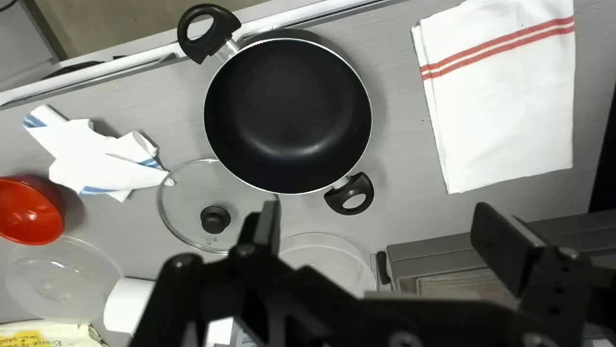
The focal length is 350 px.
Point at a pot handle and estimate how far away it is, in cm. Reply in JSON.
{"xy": [360, 186], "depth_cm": 56.3}
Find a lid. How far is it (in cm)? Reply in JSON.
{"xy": [208, 201], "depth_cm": 71.5}
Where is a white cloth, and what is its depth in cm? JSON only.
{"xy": [494, 45], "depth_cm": 53.8}
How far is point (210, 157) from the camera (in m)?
0.663
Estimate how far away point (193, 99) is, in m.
0.600
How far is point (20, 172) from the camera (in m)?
0.684
